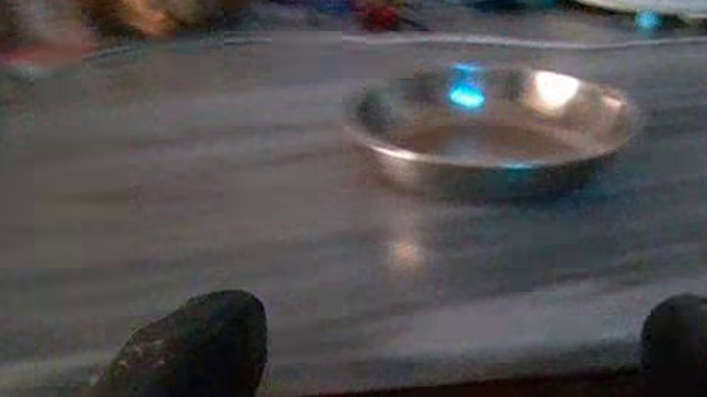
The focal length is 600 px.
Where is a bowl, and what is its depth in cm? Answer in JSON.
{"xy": [489, 122], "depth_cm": 32.1}
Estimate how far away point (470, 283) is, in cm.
21.4
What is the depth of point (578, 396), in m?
0.205
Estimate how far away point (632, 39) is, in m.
0.521
